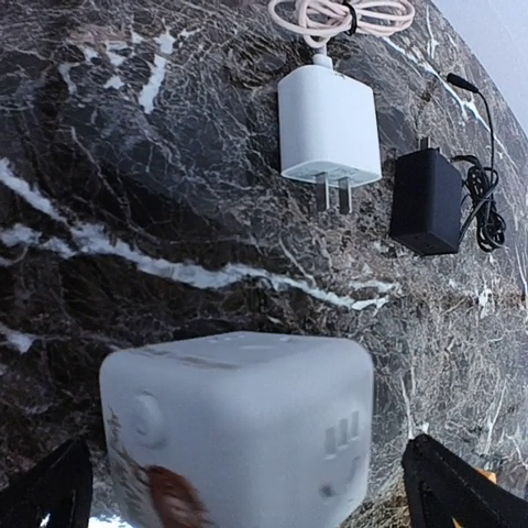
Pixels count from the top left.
1. The black adapter near <426, 202> within 96 mm of the fingers' ends?
Nope.
2. Before grasping the plug near <237, 429>, what lateral and vertical alignment move is needed in millimeters? No need to be exact. Tell me briefly.
Roughly 4 mm to the left and 32 mm up.
3. Distance of the white charger near <329, 123> from the gripper fingertips in millimeters? No need to be exact. Tell me briefly.
120 mm.
